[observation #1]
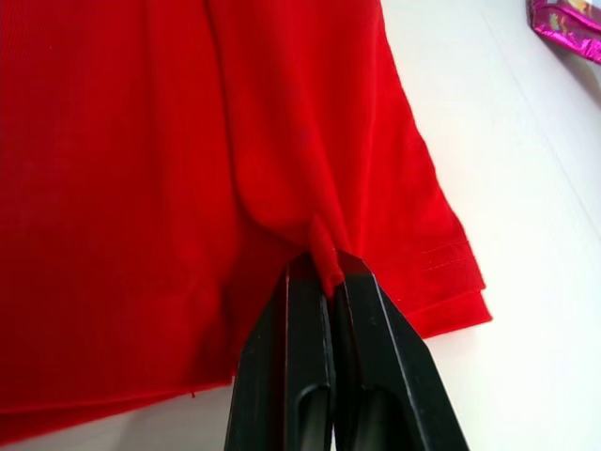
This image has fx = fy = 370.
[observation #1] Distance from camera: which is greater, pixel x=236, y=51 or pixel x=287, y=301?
Pixel x=236, y=51

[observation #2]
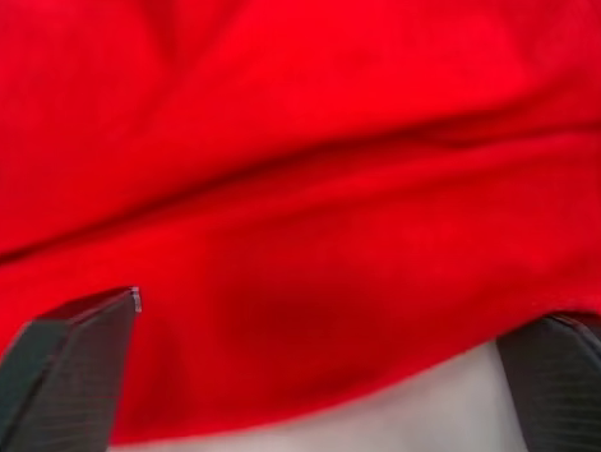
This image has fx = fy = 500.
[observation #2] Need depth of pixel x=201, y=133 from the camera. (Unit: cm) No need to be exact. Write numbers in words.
Twelve centimetres

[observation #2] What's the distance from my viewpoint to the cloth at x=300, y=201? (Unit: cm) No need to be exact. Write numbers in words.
Eleven centimetres

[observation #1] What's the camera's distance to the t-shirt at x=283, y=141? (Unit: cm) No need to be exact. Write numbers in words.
Eleven centimetres

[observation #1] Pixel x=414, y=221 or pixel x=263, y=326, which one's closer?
Pixel x=263, y=326

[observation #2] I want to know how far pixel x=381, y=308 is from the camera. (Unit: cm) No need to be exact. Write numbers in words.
Ten centimetres

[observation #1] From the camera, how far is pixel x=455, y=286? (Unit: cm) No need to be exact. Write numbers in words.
Twelve centimetres

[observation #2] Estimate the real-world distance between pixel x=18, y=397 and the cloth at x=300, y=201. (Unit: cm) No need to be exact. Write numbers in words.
Six centimetres

